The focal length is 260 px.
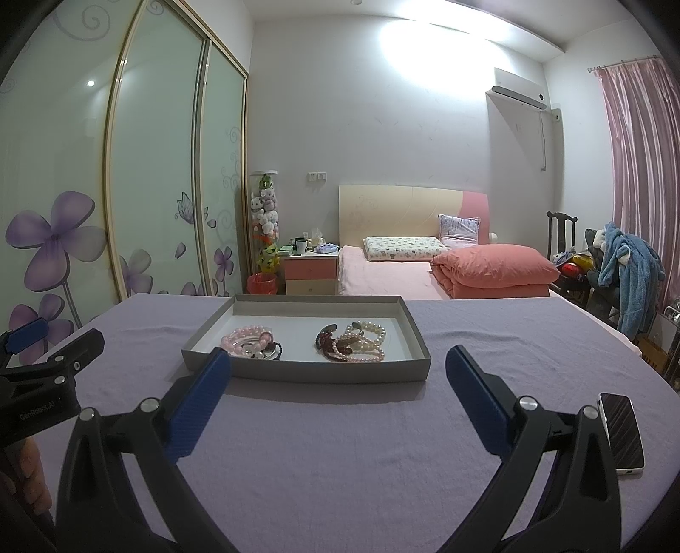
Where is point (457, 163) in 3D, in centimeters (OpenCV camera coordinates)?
(112.6, -108.5, 214.8)

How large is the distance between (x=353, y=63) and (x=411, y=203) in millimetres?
1513

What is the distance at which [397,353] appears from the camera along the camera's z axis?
35.5cm

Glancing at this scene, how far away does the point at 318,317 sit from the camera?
0.47 metres

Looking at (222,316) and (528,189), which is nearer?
(222,316)

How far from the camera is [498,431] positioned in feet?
0.19

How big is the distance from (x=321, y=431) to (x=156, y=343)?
323 mm

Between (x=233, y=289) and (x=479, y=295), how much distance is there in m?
1.81

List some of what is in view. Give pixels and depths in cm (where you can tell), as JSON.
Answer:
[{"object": "pink bed", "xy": [424, 272], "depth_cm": 167.3}, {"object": "shallow grey tray", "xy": [306, 372], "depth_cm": 29.0}, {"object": "nightstand", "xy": [312, 275], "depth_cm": 213.0}, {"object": "phone", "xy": [620, 430]}]

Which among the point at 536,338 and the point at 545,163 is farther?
the point at 545,163

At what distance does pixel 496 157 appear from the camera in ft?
6.89

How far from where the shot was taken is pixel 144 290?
3.240 feet

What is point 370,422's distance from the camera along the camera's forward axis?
0.24 meters

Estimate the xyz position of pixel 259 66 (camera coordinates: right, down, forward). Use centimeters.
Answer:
(-78.4, -208.4, 186.4)

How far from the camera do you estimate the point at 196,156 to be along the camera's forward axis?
134.5cm

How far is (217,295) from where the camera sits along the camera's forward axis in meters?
1.76

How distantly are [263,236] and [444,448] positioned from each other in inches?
86.35
